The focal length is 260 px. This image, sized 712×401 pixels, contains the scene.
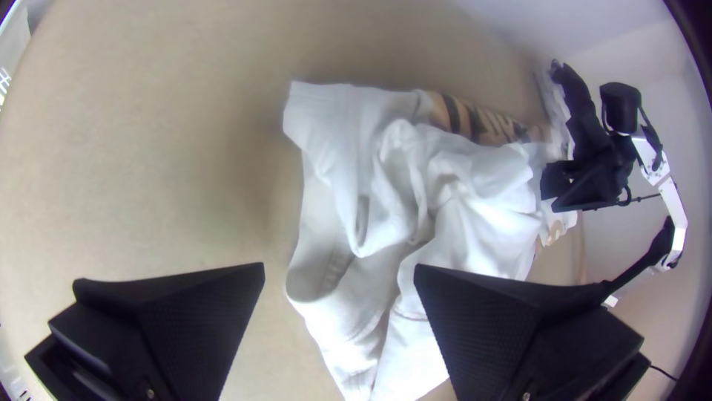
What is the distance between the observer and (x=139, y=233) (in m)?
0.102

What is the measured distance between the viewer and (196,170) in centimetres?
12.1

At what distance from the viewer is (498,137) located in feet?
0.814

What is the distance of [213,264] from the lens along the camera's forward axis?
11.8 centimetres

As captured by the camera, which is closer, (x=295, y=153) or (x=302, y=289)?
(x=302, y=289)

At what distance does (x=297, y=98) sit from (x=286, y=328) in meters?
0.126

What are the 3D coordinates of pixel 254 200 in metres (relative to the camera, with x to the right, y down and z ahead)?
(-0.045, -0.003, 0.133)

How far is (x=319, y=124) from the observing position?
128 millimetres

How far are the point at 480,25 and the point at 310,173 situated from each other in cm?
50.6

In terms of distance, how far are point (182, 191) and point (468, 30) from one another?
46.0 cm

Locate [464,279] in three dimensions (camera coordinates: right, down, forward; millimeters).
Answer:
(40, 23, 72)

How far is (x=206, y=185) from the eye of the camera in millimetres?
122

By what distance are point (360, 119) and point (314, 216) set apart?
59 mm

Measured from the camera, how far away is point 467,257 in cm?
13.6

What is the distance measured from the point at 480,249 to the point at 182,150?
182mm

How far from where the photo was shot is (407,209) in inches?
5.11

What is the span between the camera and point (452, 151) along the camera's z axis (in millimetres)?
152

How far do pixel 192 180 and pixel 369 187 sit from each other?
0.094 meters

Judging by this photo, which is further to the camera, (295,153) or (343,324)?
(295,153)

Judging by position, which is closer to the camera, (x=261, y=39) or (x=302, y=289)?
(x=302, y=289)

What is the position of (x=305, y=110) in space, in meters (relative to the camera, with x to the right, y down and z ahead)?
(-0.017, -0.050, 0.127)
